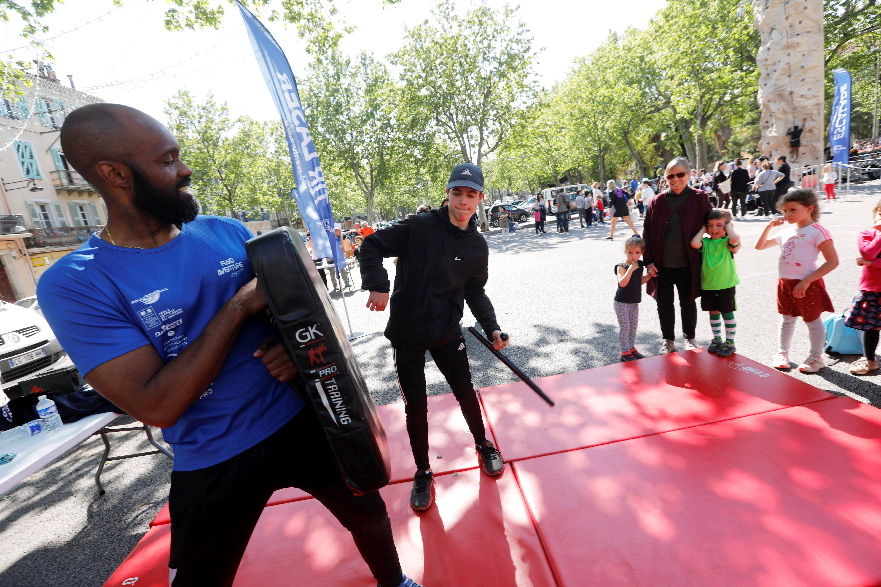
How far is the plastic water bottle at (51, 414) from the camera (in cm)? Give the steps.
Edge pixels: (41, 396), (53, 432)
Physical size ≈ 28.4 cm
Size in the image = √((53 − 41)² + (432 − 396)²) = 38 px
Focal length ≈ 390 px
Depth = focal length × physical size / size in the image = 390 × 28.4 / 38 = 291.5 cm
